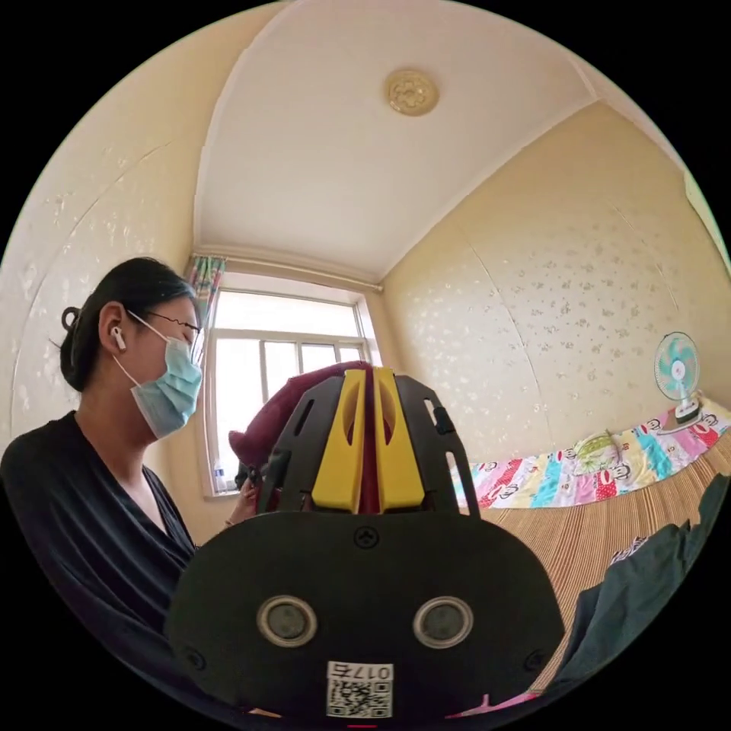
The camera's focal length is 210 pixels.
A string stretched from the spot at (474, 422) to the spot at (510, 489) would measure 0.859m.
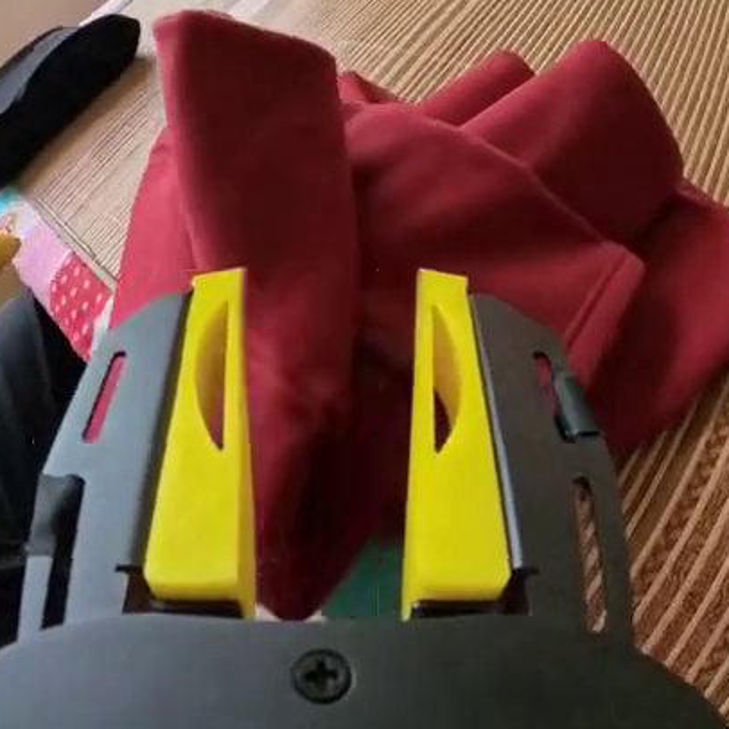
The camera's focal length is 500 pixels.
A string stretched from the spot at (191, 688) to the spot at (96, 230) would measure 0.516m.
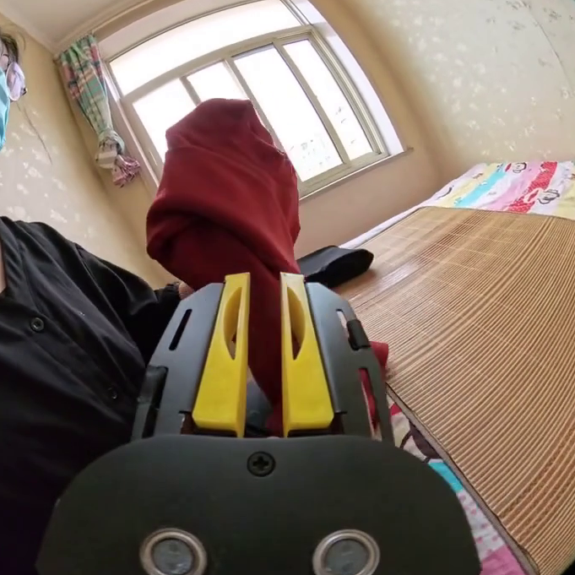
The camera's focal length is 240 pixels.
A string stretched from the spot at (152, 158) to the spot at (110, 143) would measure 0.350m.
